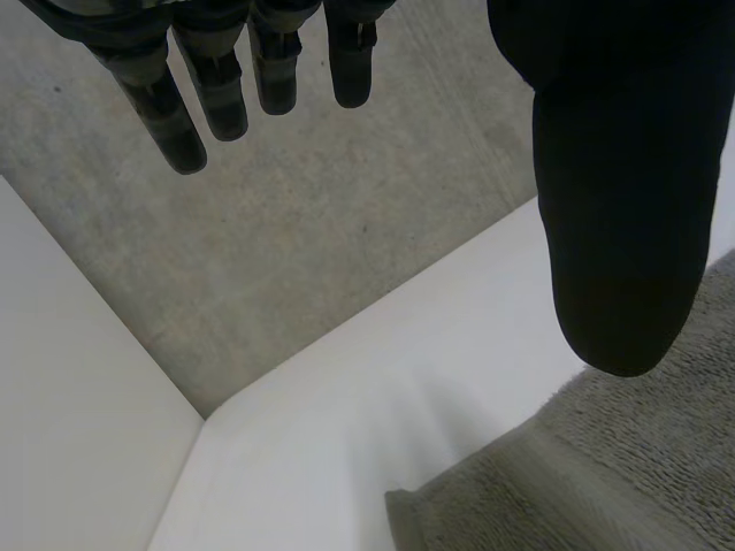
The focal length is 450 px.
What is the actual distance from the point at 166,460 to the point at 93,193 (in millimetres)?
359

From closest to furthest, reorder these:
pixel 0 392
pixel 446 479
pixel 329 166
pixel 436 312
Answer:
pixel 446 479
pixel 0 392
pixel 436 312
pixel 329 166

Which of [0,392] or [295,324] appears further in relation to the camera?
[295,324]

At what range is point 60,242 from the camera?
0.604 meters

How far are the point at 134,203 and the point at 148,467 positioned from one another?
1.112 feet

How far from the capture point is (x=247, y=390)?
0.655m

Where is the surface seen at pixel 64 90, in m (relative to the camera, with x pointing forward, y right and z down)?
(0.570, -0.384, -0.235)

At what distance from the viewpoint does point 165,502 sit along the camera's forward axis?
48.0 centimetres

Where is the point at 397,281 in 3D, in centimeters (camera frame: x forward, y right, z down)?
(67.3, 4.4, 0.9)

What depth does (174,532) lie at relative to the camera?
0.418 m

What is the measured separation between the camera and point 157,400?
1.911 feet

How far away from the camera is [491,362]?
1.187 ft

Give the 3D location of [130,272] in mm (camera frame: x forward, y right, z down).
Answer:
(624, -329, -5)

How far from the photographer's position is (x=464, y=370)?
1.226 feet

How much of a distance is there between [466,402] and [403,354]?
0.441 ft

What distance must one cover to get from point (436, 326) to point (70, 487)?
0.371 m

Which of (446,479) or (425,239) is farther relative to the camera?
(425,239)

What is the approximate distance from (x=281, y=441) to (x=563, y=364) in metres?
0.281

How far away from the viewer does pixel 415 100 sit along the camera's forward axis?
2.066ft

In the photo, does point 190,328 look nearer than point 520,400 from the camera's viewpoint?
No

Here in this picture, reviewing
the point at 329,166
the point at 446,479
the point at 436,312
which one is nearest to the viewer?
the point at 446,479

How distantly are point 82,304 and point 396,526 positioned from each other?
498mm

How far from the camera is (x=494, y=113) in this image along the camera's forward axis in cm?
64.6
